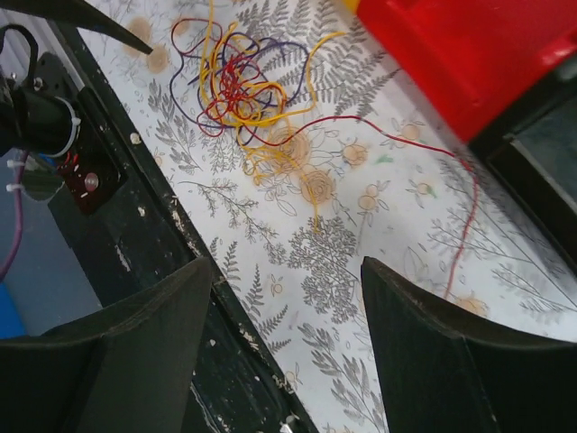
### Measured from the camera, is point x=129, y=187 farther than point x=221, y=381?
Yes

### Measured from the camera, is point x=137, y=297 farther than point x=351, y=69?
No

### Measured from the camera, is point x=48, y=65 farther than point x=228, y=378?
Yes

